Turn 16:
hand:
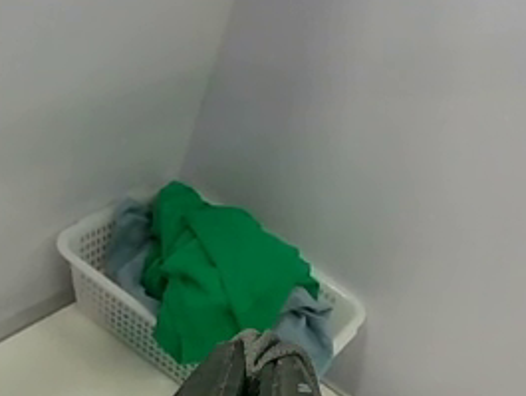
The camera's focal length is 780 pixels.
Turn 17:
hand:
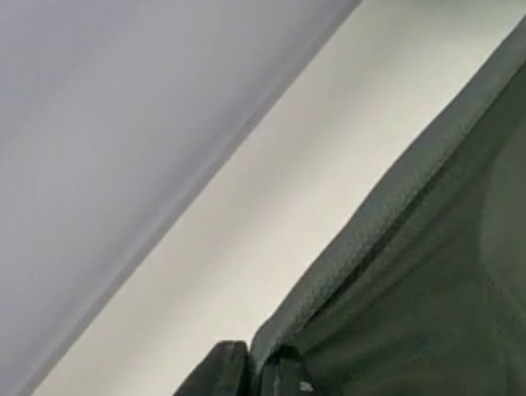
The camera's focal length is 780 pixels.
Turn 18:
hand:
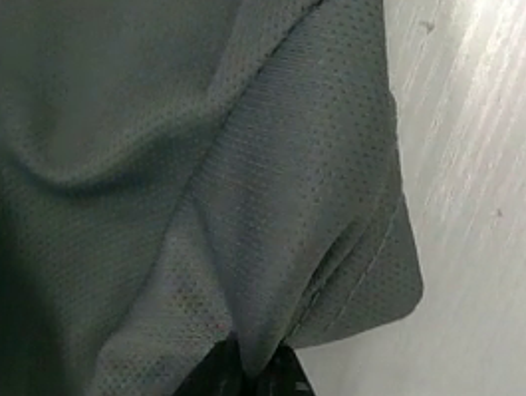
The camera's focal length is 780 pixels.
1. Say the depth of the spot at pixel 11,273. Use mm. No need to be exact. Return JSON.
{"answer_mm": 162}
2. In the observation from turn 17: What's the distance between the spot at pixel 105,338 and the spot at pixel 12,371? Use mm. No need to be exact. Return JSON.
{"answer_mm": 122}
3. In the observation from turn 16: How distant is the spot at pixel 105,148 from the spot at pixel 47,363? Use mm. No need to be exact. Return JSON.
{"answer_mm": 268}
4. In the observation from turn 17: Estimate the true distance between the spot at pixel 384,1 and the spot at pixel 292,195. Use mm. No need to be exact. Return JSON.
{"answer_mm": 309}
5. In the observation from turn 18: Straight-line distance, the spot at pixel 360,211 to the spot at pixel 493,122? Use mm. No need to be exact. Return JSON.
{"answer_mm": 30}
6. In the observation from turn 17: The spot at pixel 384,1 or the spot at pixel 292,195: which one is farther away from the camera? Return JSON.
{"answer": "spot at pixel 384,1"}
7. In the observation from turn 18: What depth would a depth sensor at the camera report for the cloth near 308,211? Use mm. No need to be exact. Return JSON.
{"answer_mm": 134}
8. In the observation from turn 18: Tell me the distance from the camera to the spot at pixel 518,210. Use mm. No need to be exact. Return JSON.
{"answer_mm": 145}
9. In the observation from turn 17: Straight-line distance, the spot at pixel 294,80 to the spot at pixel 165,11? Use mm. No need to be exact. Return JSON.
{"answer_mm": 198}
